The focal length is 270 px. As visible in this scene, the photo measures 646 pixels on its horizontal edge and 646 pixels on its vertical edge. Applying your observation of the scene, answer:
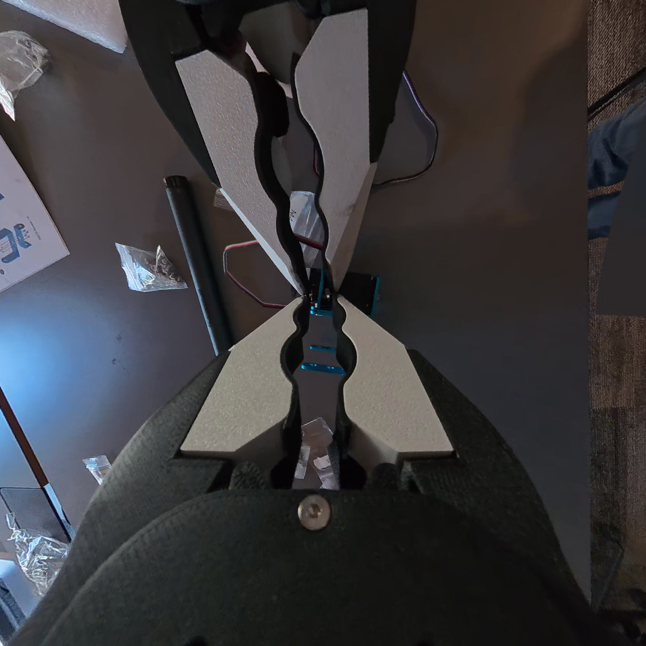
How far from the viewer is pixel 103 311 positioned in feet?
0.849

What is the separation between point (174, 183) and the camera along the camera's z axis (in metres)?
0.194

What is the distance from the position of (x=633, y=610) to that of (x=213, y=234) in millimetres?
2278

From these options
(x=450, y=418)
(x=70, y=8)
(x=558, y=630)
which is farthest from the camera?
(x=70, y=8)

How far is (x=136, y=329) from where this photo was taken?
25.5cm

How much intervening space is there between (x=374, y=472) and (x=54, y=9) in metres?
0.334

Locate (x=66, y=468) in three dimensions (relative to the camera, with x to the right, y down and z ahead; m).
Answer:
(-0.318, 0.180, 0.336)

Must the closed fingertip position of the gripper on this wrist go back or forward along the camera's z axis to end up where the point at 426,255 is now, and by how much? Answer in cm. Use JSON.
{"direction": "forward", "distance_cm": 3.0}

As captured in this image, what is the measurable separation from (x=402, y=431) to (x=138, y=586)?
0.057 metres

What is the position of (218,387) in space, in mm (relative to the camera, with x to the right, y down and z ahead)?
(-31, 19, 81)

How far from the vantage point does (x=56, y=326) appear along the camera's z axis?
278mm

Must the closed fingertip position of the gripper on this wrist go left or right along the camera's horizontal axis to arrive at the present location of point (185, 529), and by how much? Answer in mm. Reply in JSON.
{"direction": "left", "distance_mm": 24}

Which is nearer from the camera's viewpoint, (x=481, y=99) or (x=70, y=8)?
(x=481, y=99)

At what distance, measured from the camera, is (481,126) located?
15.8 cm

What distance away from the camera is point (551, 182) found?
6.18 inches

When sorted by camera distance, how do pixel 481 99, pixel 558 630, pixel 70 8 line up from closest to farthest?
pixel 558 630 → pixel 481 99 → pixel 70 8

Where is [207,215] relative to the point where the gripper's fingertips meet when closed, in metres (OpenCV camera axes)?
(-0.089, -0.069, 0.057)

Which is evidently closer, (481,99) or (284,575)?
(284,575)

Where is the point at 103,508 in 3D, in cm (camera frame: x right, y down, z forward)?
(-4.4, 3.7, 5.5)

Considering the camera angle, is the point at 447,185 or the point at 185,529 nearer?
the point at 185,529

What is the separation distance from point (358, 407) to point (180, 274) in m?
0.213

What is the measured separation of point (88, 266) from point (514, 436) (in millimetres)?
385

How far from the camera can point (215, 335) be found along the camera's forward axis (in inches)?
8.66

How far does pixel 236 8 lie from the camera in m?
0.089

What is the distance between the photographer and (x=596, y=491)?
1234mm

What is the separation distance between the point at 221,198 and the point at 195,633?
217mm

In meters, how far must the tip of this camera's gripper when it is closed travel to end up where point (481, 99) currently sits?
0.145
